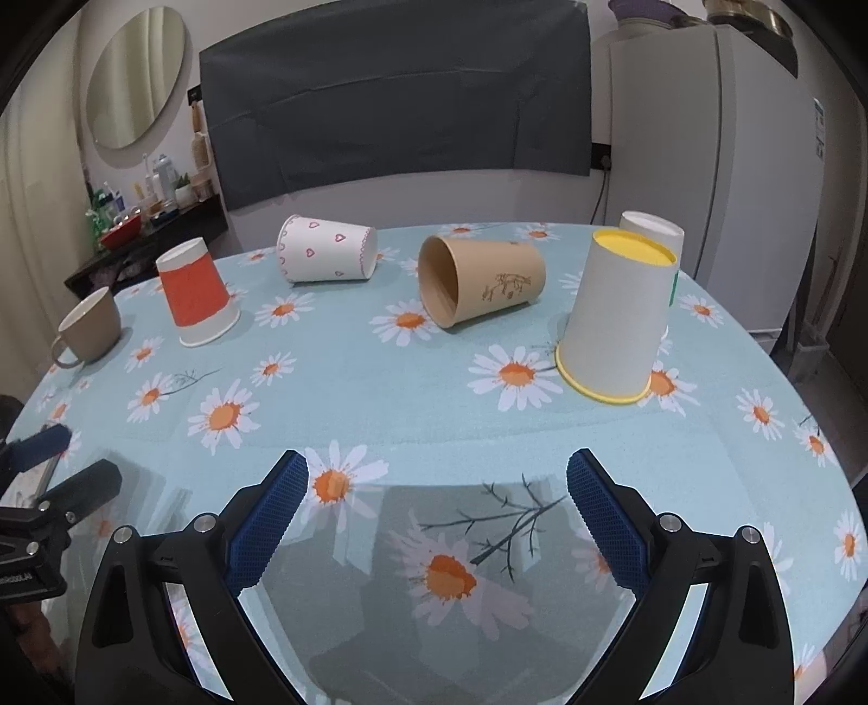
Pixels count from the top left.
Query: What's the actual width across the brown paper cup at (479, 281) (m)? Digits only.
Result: 0.058
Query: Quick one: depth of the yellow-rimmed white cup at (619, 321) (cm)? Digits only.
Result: 16.3
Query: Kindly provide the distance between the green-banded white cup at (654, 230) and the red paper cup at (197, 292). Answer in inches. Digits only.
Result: 14.9
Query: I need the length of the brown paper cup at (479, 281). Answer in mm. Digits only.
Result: 103
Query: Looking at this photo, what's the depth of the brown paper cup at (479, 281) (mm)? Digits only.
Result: 222
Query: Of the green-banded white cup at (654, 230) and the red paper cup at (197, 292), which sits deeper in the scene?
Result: red paper cup
